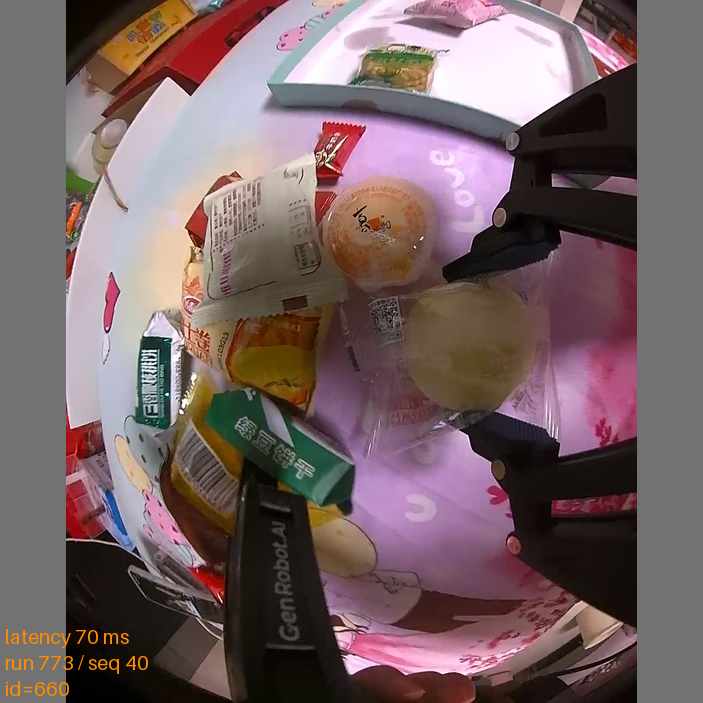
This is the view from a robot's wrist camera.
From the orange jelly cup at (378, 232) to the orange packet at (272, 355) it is 6.5 centimeters.
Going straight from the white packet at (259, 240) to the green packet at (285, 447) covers 8.2 centimeters.
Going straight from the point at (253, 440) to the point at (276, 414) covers 1.5 centimeters.
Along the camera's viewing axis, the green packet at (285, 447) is 10.1 centimeters out.
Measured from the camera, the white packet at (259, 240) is 9.1 centimeters away.
